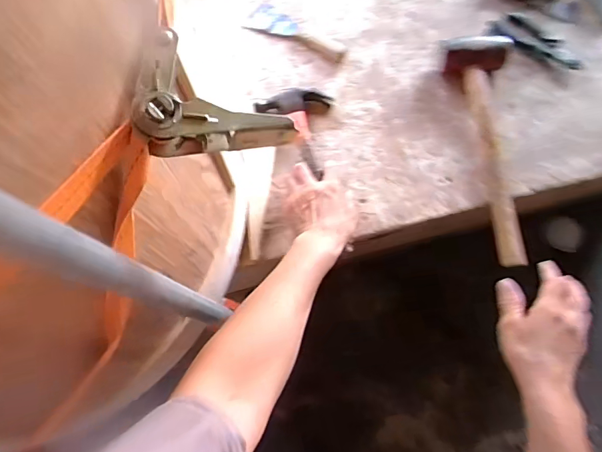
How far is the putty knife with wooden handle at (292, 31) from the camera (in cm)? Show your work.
Endpoints: (248, 14), (347, 51)
True size: about 18.6 cm
Apparent size = sqrt((347 - 248)^2 + (51 - 14)^2) = 106 px
Focal length: about 440 px
Depth = focal length * true size / apparent size = 440 * 18.6 / 106 = 77.2 cm
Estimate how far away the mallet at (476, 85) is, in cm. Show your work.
Endpoints: (486, 36), (502, 266)
True size: about 34.4 cm
Apparent size = sqrt((502 - 486)^2 + (266 - 36)^2) = 231 px
Depth = focal length * true size / apparent size = 440 * 34.4 / 231 = 65.5 cm
